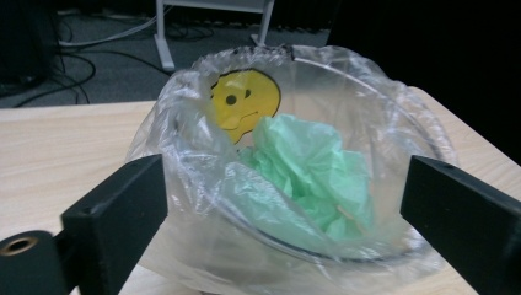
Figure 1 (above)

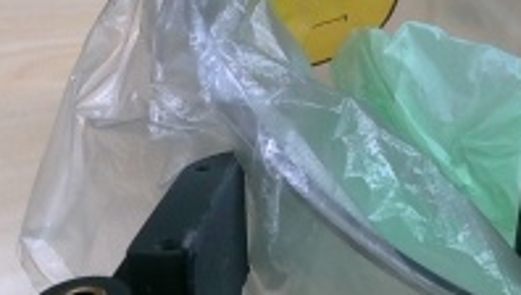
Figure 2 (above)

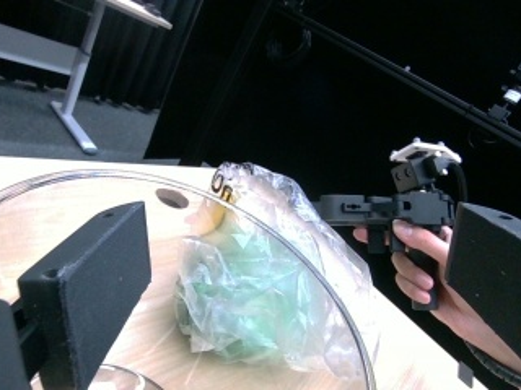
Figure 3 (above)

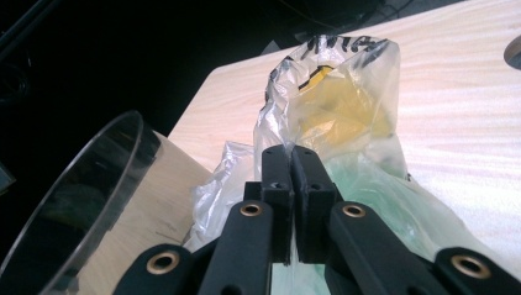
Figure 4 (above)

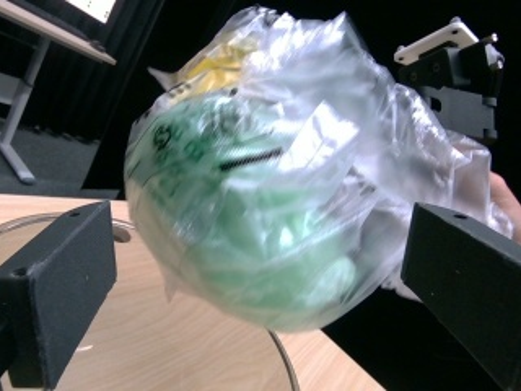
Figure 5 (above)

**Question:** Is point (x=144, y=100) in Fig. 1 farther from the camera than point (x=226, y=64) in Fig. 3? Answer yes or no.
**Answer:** no

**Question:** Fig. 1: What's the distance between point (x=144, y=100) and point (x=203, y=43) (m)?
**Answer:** 0.88

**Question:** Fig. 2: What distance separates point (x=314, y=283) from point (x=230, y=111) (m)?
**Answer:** 0.03

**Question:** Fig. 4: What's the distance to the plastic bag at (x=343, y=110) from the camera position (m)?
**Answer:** 0.12

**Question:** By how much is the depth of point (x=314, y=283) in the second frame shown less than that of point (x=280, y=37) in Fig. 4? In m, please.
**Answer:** 1.37

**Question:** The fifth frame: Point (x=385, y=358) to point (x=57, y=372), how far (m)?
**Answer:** 1.23

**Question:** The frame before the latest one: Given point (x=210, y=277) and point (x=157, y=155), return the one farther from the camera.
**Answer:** point (x=157, y=155)

